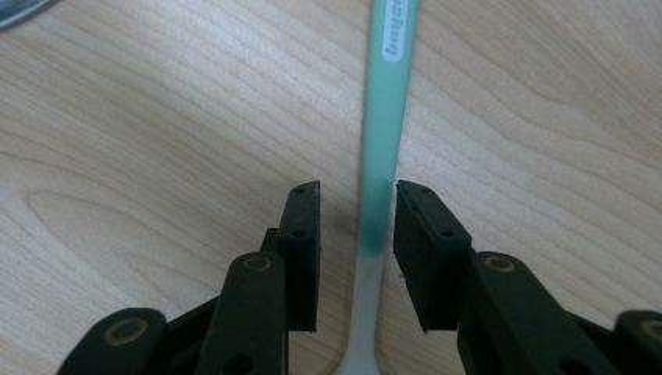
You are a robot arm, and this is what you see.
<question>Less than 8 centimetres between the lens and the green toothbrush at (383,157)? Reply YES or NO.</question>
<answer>NO</answer>
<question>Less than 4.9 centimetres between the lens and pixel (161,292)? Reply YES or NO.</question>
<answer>NO</answer>
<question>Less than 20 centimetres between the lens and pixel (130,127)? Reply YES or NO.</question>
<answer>YES</answer>
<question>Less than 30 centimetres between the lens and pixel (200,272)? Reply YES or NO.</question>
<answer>YES</answer>
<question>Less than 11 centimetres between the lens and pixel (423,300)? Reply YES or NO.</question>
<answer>YES</answer>
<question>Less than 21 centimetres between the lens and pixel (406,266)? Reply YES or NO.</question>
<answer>YES</answer>
